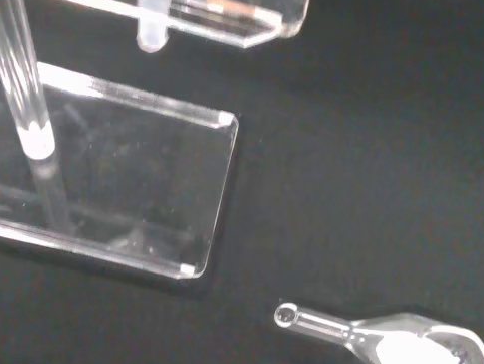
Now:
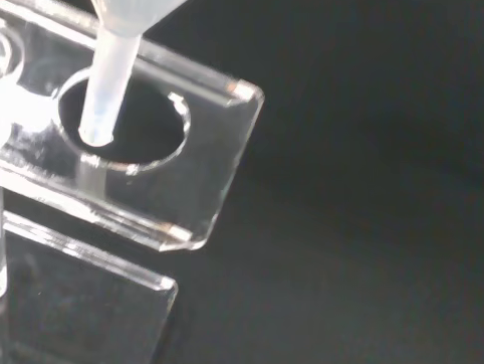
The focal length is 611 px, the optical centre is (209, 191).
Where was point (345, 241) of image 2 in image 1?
[432, 104]
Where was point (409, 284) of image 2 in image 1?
out of view
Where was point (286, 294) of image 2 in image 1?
[363, 172]
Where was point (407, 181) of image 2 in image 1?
out of view
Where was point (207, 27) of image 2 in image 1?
out of view
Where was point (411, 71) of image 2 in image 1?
out of view
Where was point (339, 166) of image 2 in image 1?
[422, 11]
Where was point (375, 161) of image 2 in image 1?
[465, 1]
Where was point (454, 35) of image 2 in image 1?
out of view
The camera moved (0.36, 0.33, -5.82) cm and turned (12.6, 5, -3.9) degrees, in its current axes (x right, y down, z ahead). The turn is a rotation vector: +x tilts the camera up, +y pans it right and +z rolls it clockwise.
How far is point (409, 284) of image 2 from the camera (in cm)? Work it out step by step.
Match in image 1: out of view, so can't triangulate
Depth by eye ≈ 43.7 cm
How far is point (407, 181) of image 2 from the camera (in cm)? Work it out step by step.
Match in image 1: out of view, so can't triangulate
Depth by eye ≈ 49.4 cm
